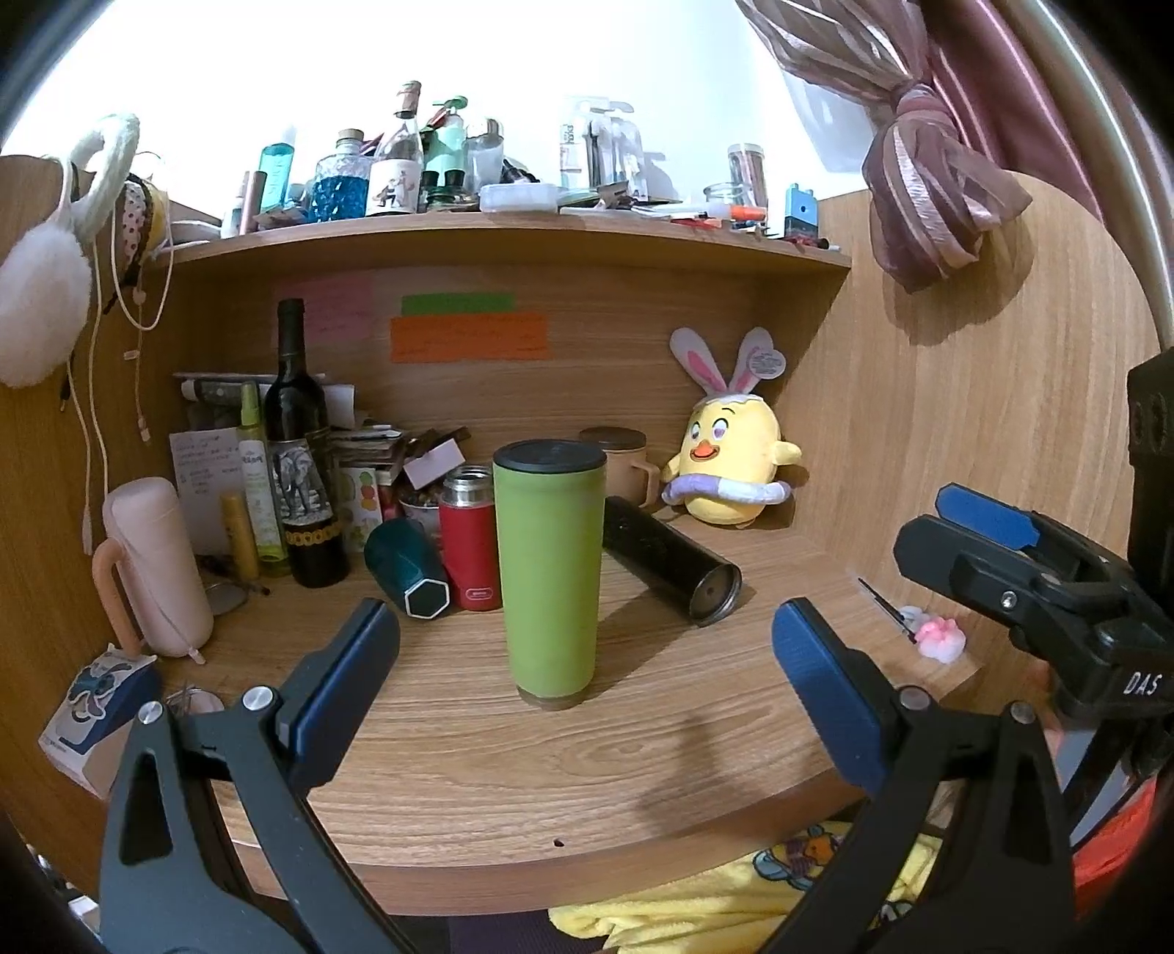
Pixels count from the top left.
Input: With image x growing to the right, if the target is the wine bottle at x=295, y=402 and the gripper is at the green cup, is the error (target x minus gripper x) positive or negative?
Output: negative
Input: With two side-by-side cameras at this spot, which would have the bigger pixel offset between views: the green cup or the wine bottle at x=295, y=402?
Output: the green cup
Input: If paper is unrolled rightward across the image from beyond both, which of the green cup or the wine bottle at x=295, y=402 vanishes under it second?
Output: the green cup
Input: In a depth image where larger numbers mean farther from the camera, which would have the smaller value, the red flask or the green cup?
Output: the green cup
